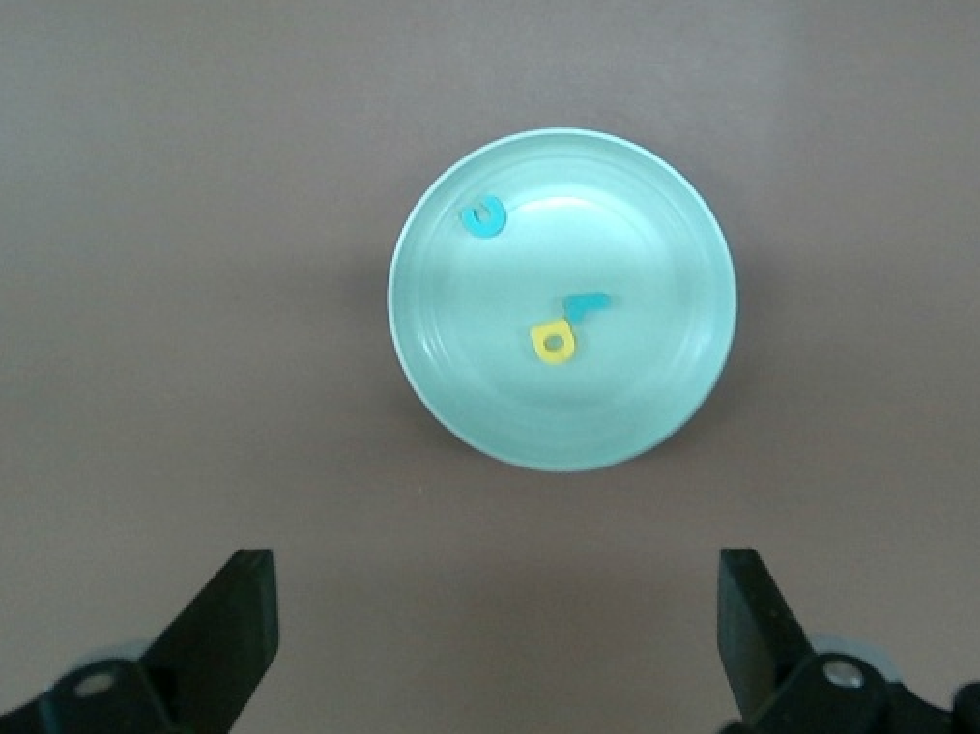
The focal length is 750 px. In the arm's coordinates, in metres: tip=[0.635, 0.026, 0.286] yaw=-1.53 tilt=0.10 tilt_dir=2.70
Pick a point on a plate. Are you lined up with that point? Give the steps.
Plate: pixel (561, 292)
Spot straight below the gripper: (553, 300)
Error right in the image ≈ 0.004 m
Error up in the image ≈ 0.004 m
Image right, in the arm's axes = (cos(yaw), sin(yaw)) = (cos(-1.53), sin(-1.53)) = (0.041, -0.999)
Image up, in the arm's axes = (-sin(yaw), cos(yaw)) = (0.999, 0.041)
Move = error right × image right + error up × image up = 0.004 × (0.041, -0.999) + 0.004 × (0.999, 0.041) = (0.004, -0.004) m
New position = tip + move = (0.635, 0.026) + (0.004, -0.004) = (0.639, 0.022) m
Distance to move = √(0.004² + (-0.004)²) = 0.006 m
Lined up (within 0.02 m)? 0.006 < 0.02, so yes
